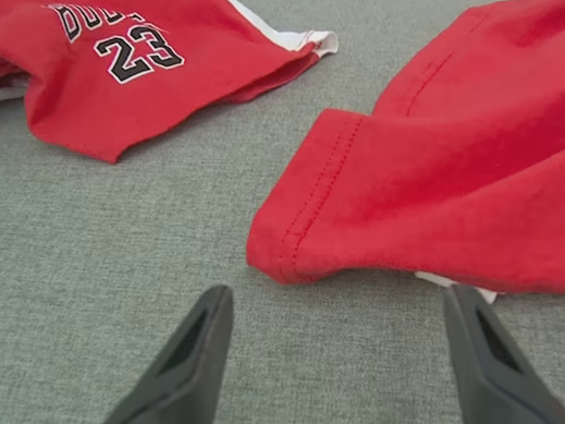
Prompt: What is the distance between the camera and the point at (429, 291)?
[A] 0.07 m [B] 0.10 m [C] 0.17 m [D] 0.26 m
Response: C

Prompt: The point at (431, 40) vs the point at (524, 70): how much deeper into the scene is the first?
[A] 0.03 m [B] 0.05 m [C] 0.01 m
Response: B

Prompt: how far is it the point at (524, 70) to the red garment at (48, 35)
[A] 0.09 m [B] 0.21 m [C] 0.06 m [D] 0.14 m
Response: B

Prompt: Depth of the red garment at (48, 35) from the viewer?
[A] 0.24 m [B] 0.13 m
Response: A

